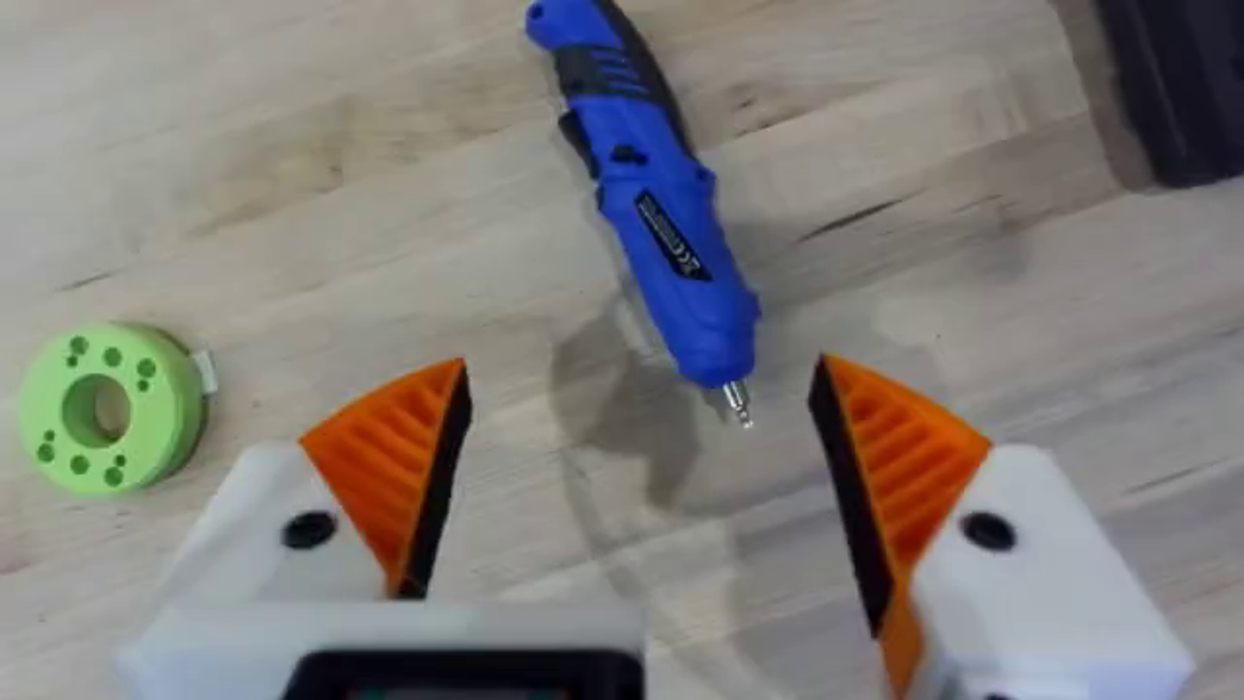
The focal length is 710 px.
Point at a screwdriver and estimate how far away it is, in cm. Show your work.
Pixel: (619, 125)
Opposite edges: (614, 227), (714, 179)
Span in the image = sqrt((714 - 614)**2 + (227 - 179)**2) = 111 px
Real span ~ 5.3 cm
Depth = focal length * real span / span in the image = 710 * 5.3 / 111 = 33.9 cm
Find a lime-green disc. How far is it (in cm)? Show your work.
Pixel: (119, 360)
Opposite edges: (20, 409), (203, 409)
Span in the image = 203 - 20 = 183 px
Real span ~ 9.0 cm
Depth = focal length * real span / span in the image = 710 * 9.0 / 183 = 34.9 cm
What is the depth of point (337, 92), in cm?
37.8
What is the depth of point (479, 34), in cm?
37.4
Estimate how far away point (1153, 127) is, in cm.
33.7
